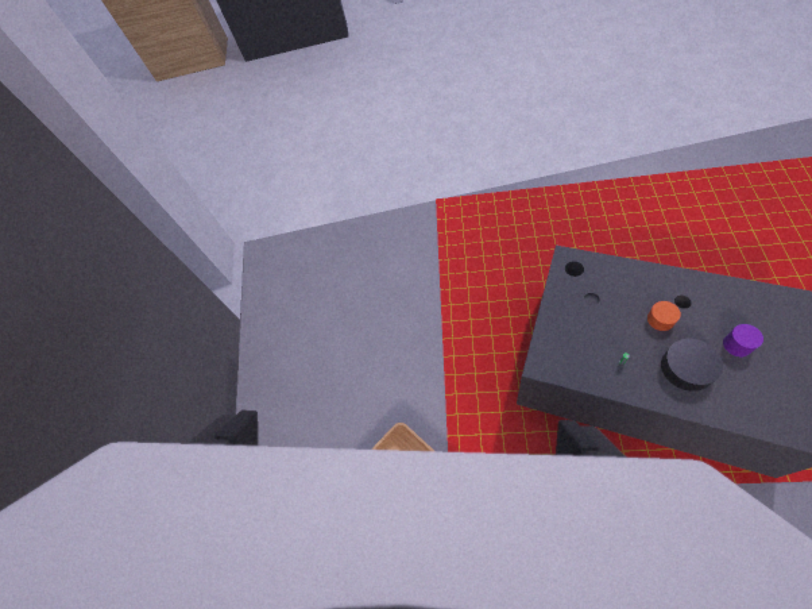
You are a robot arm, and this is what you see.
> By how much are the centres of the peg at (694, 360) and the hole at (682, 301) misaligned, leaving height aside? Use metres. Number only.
0.060
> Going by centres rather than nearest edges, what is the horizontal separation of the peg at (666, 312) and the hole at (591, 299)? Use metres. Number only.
0.056
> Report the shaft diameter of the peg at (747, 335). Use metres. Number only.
0.020
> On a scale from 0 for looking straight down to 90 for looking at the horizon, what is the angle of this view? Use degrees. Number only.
32
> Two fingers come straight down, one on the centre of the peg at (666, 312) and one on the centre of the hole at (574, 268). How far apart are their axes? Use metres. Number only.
0.082
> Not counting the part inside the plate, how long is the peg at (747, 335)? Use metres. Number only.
0.016
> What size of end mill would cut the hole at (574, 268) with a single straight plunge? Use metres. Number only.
0.017
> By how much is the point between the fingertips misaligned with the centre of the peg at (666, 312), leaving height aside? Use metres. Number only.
0.230
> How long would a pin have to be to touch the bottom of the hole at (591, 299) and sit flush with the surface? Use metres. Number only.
0.003
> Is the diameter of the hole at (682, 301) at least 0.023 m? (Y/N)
N.
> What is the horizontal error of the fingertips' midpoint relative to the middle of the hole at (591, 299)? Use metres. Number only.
0.212
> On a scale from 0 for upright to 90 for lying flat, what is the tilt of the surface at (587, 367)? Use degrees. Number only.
90
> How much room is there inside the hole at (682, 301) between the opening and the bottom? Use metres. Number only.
0.012
